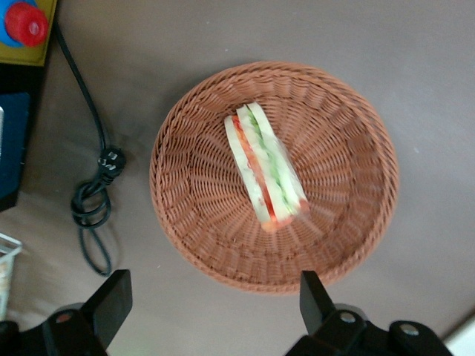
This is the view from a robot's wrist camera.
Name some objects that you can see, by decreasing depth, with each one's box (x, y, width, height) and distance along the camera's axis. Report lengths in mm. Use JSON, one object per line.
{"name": "black power cord", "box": [53, 21, 73, 256], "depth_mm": 444}
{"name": "brown wicker basket", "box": [150, 62, 249, 232], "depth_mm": 355}
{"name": "red bottle cap", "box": [4, 1, 44, 46], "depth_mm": 302}
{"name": "wrapped sandwich", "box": [225, 102, 84, 130], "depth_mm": 277}

